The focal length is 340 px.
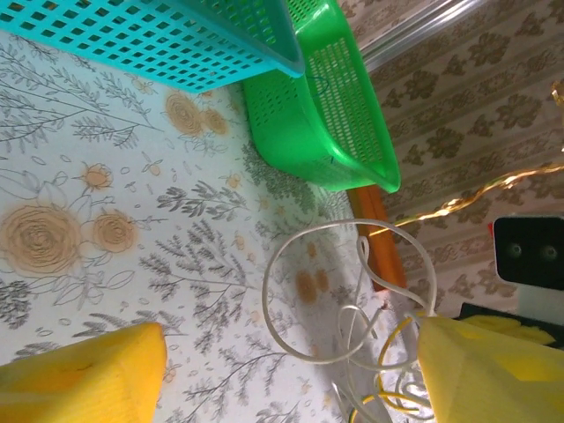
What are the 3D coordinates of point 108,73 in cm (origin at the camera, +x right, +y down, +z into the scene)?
(-13.5, -10.7, 26.2)

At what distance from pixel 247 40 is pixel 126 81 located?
0.363ft

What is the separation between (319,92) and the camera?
597mm

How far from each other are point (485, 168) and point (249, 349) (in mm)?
590

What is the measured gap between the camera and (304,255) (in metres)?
0.403

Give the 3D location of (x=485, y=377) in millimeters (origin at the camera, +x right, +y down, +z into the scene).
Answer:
(37, 31, 63)

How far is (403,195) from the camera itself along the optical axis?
29.00 inches

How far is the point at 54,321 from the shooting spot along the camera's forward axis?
0.177 meters

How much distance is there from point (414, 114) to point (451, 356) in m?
0.745

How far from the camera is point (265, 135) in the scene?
1.230ft

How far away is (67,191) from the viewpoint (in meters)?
0.206

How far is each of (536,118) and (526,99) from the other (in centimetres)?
4.1

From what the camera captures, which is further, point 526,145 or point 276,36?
point 526,145

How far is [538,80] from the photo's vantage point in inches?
24.25

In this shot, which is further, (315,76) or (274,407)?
(315,76)

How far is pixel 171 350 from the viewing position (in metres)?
0.224
